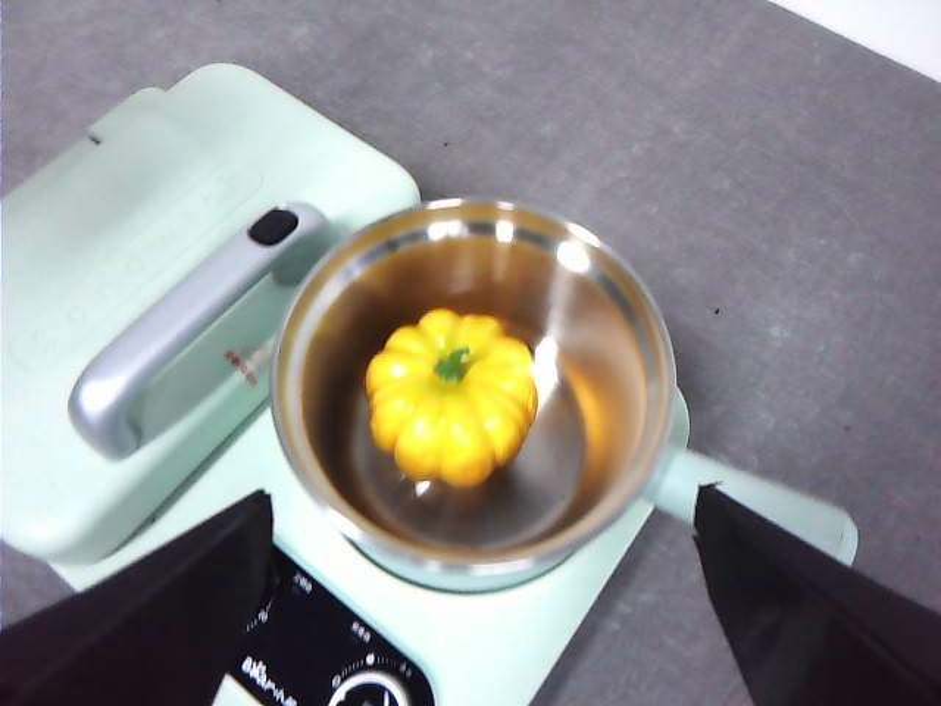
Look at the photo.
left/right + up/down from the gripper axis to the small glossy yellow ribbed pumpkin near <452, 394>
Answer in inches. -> The gripper should go 0.5 in left and 2.0 in down.
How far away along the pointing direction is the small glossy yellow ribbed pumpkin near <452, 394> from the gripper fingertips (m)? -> That'd be 0.158 m.
